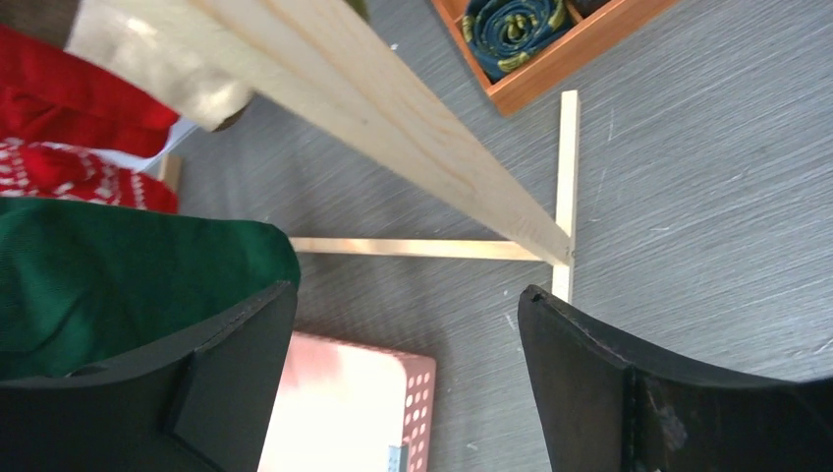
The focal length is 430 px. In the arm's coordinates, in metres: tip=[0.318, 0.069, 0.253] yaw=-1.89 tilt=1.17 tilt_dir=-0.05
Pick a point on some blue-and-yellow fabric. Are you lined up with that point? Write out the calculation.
Blue-and-yellow fabric: at (510, 27)
Going straight down, the gripper lands at: (558, 317)
Offset right in the picture ≈ -0.010 m
Offset up in the picture ≈ 0.242 m
Picture right, in the arm's axes = (cos(yaw), sin(yaw)) = (cos(-1.89), sin(-1.89)) = (-0.314, -0.949)
Picture up, in the arm's axes = (-sin(yaw), cos(yaw)) = (0.949, -0.314)
Move = offset right × picture right + offset up × picture up = -0.010 × (-0.314, -0.949) + 0.242 × (0.949, -0.314) = (0.233, -0.066) m
Target = tip + move = (0.318, 0.069) + (0.233, -0.066) = (0.551, 0.003) m
Length of the move = √(0.233² + (-0.066)²) = 0.242 m
Lined up (within 0.02 m)? 0.242 ≥ 0.02, so no
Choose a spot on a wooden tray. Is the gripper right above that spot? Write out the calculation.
Wooden tray: at (599, 29)
Going straight down, the gripper lands at: (558, 317)
Offset right in the picture ≈ 0.058 m
Offset up in the picture ≈ 0.220 m
Picture right, in the arm's axes = (cos(yaw), sin(yaw)) = (cos(-1.89), sin(-1.89)) = (-0.314, -0.949)
Picture up, in the arm's axes = (-sin(yaw), cos(yaw)) = (0.949, -0.314)
Move = offset right × picture right + offset up × picture up = 0.058 × (-0.314, -0.949) + 0.220 × (0.949, -0.314) = (0.191, -0.124) m
Target = tip + move = (0.318, 0.069) + (0.191, -0.124) = (0.509, -0.055) m
Length of the move = √(0.191² + (-0.124)²) = 0.228 m
Lined up (within 0.02 m)? 0.228 ≥ 0.02, so no
